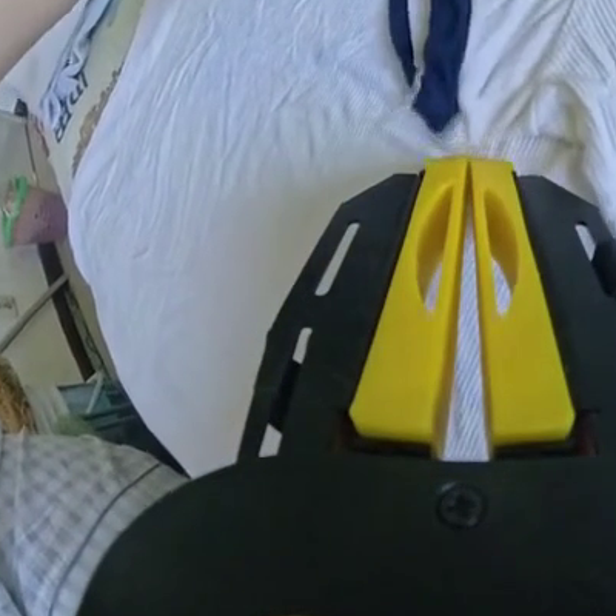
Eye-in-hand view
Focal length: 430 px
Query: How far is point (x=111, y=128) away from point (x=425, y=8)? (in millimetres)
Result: about 349 mm
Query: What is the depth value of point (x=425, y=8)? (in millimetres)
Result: about 175 mm
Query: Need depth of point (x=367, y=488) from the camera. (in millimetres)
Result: about 57 mm
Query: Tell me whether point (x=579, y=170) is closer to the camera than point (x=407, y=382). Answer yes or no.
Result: no
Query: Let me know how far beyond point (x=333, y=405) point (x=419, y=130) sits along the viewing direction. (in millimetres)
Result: about 111 mm
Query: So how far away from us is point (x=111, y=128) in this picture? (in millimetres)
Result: about 408 mm
